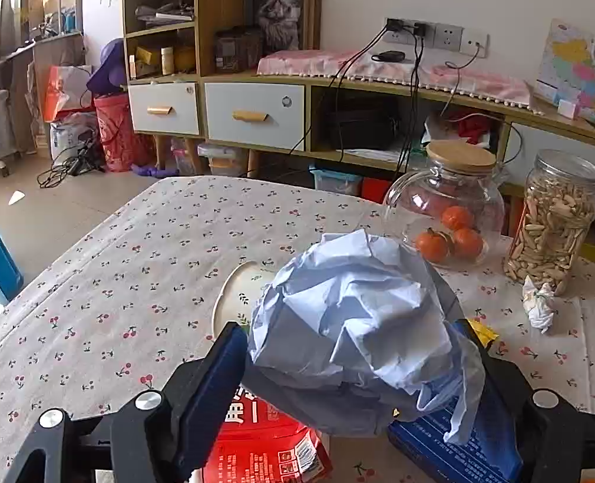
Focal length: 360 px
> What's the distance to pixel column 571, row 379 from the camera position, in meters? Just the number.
0.250
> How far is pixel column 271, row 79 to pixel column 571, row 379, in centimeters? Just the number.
100.6
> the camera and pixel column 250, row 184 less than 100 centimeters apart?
Yes
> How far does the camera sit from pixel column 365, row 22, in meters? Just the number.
1.030
